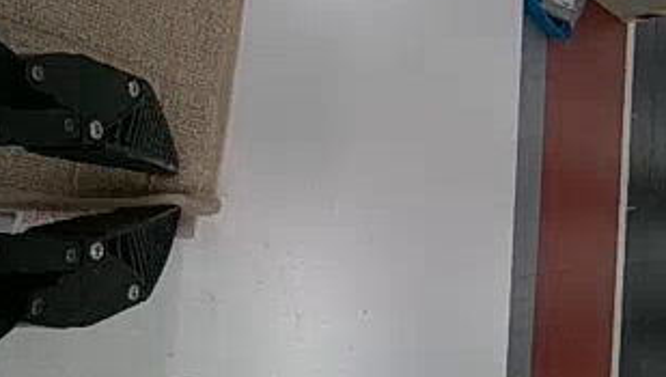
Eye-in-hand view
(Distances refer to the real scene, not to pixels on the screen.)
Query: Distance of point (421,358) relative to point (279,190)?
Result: That's roughly 0.5 feet.
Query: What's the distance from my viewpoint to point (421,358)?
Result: Maybe 1.0 feet.
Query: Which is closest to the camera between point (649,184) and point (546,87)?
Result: Point (546,87) is closer to the camera.
